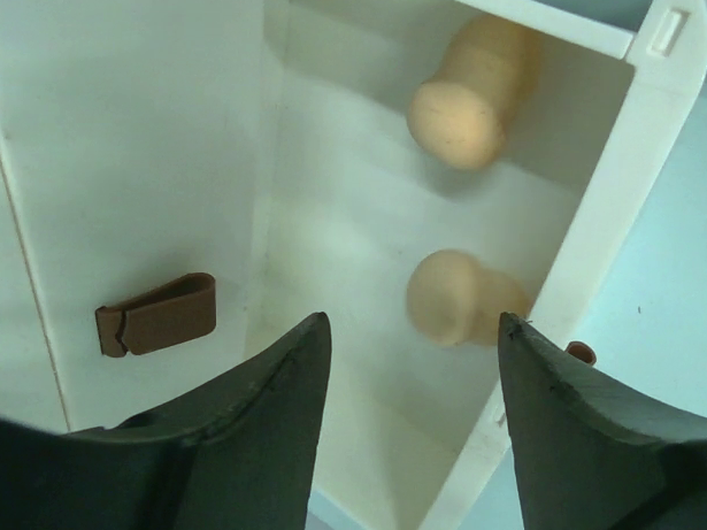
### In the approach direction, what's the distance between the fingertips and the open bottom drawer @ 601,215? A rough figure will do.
6 millimetres

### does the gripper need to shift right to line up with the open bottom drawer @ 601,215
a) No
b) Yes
b) Yes

